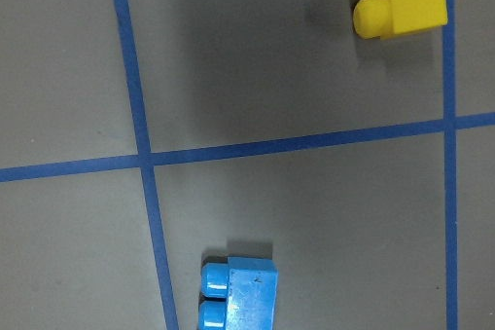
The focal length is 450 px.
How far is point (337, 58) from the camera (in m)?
0.332
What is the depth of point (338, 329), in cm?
37.9
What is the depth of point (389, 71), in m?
0.336
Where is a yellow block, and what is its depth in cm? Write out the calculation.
Location: (404, 6)
Opposite edges: (355, 8), (445, 8)
Span in the image = 445 - 355 = 90 px
Physical span ≈ 5.9 cm
Depth = focal length · physical span / span in the image = 450 · 5.9 / 90 = 29.5 cm
